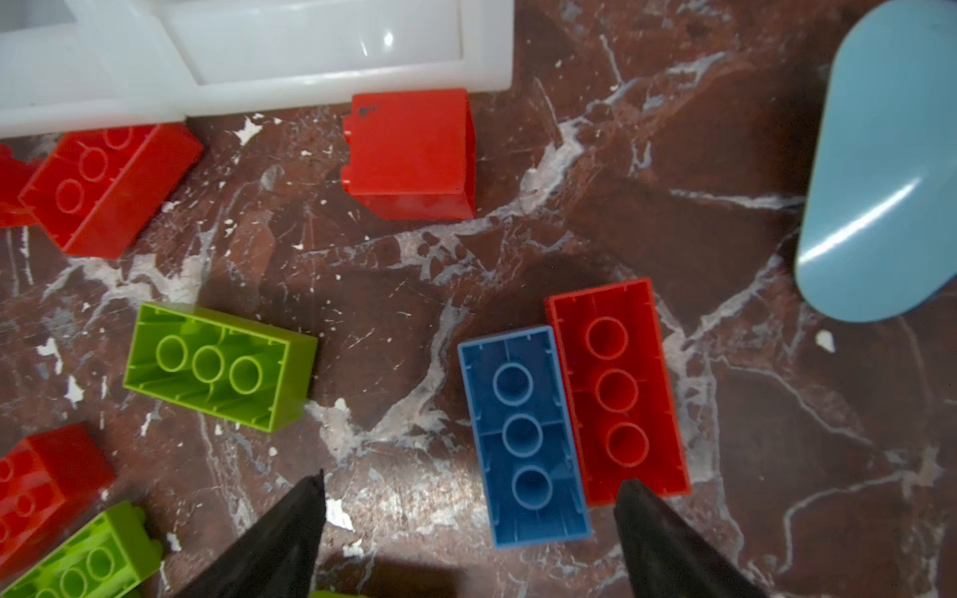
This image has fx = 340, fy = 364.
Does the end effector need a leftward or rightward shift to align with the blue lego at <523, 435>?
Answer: right
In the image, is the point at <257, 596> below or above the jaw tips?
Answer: below
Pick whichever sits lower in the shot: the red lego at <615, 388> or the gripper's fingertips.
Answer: the gripper's fingertips
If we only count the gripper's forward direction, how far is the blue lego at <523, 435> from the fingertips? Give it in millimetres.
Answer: 21 millimeters
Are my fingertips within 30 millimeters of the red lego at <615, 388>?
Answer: nope
